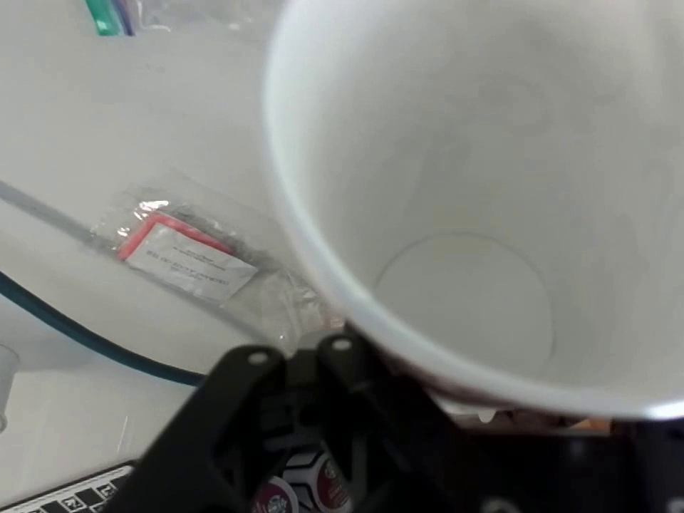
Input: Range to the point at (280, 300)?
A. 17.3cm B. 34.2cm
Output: B
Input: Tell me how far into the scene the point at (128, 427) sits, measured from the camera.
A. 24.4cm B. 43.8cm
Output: B
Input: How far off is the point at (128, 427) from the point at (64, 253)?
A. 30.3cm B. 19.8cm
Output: B
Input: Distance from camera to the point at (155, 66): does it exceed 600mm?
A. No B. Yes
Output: A
